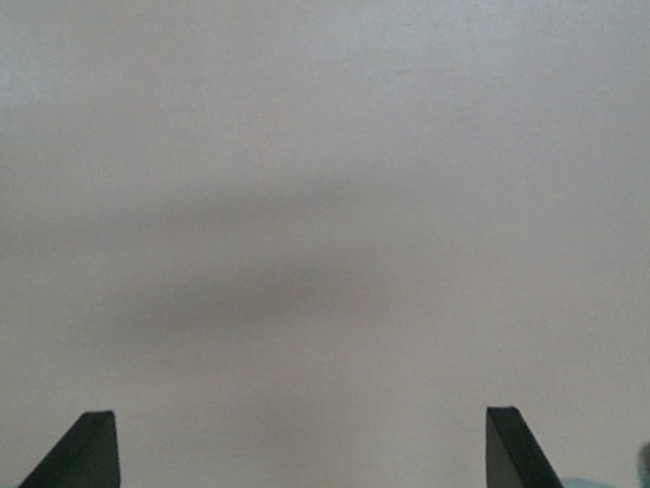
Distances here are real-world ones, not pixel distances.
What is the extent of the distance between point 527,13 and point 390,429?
17.78 inches

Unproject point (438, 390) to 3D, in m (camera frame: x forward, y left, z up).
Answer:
(0.677, -0.122, -0.154)

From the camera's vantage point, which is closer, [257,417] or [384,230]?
[384,230]

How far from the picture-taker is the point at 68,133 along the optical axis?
0.64 metres

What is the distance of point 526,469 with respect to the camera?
12.2 centimetres

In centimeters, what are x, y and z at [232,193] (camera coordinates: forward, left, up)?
(64.1, 9.4, 5.3)

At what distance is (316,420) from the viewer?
69.7 centimetres

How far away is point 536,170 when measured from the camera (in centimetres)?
61.0

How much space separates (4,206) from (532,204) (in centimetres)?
54.7

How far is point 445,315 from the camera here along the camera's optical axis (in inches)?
25.79

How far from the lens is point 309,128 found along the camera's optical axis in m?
0.62

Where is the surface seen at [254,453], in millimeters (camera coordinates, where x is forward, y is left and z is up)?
(712, 77, -229)

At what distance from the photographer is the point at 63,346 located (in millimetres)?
699

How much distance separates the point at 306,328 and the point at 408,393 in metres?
0.13

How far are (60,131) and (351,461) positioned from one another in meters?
0.47

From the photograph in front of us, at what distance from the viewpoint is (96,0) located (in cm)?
60.3

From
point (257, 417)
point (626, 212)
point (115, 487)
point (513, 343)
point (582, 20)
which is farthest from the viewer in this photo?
point (257, 417)

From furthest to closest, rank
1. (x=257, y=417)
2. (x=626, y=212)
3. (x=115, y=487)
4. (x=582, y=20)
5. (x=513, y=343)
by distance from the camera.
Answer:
1. (x=257, y=417)
2. (x=513, y=343)
3. (x=626, y=212)
4. (x=582, y=20)
5. (x=115, y=487)

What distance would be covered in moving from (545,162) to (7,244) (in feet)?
1.86

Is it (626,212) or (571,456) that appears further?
(571,456)

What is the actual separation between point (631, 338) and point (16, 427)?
0.68 metres

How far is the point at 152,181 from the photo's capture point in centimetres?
64.4

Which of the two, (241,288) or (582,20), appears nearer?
(582,20)
